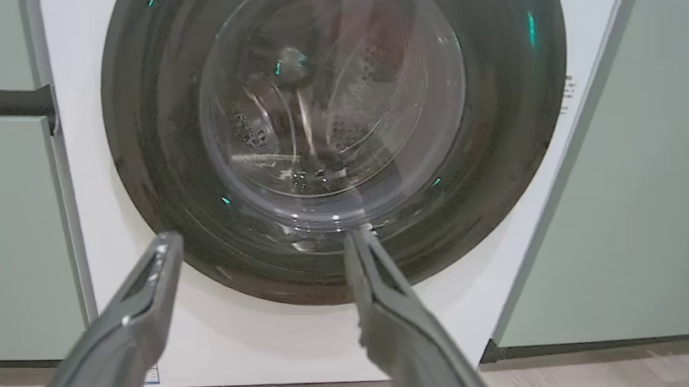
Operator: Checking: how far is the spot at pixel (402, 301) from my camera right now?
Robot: That's 8.2cm.
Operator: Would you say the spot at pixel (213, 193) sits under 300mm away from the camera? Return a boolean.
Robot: False
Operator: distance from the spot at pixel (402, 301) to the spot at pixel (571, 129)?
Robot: I'd say 57.5cm.
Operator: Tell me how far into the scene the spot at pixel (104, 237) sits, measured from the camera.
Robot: It's about 48.2cm away.
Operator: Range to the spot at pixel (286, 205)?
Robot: Roughly 53.4cm.
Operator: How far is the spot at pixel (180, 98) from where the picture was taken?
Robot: 42.4cm.
